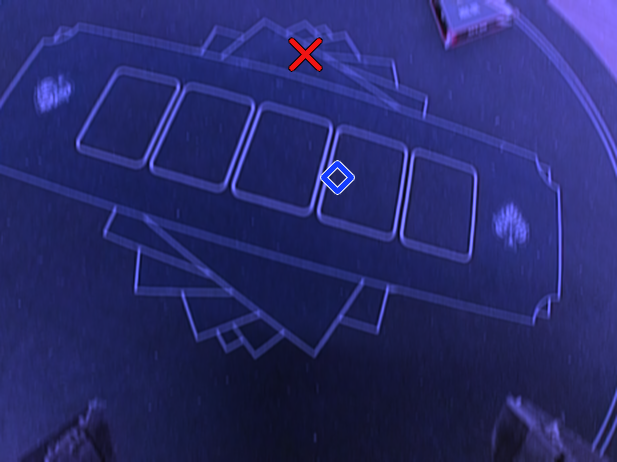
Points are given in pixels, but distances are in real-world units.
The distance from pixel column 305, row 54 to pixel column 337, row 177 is 0.07 meters.
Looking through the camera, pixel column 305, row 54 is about 0.21 meters away.
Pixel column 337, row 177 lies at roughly 0.19 meters from the camera.
